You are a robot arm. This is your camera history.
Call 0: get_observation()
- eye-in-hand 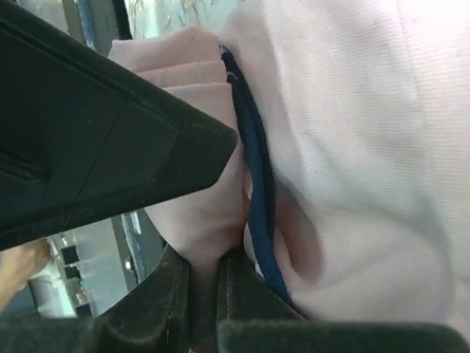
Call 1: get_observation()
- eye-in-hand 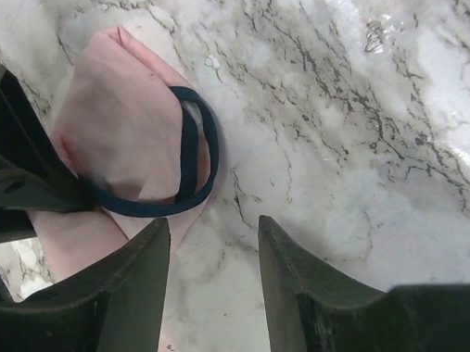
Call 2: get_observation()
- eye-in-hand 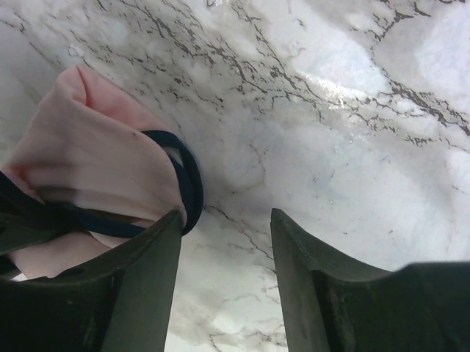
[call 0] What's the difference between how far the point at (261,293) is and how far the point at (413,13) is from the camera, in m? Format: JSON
{"answer_m": 0.02}
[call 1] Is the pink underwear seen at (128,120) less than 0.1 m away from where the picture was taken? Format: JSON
{"answer": false}
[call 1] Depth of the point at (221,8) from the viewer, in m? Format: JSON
{"answer_m": 0.16}
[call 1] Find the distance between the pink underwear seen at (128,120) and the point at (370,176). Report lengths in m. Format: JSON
{"answer_m": 0.11}
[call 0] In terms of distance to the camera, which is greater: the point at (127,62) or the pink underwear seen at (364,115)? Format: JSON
{"answer": "point at (127,62)"}
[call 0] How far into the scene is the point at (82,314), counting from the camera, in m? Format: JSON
{"answer_m": 0.72}
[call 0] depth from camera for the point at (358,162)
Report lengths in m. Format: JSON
{"answer_m": 0.08}
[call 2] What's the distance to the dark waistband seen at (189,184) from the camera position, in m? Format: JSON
{"answer_m": 0.15}
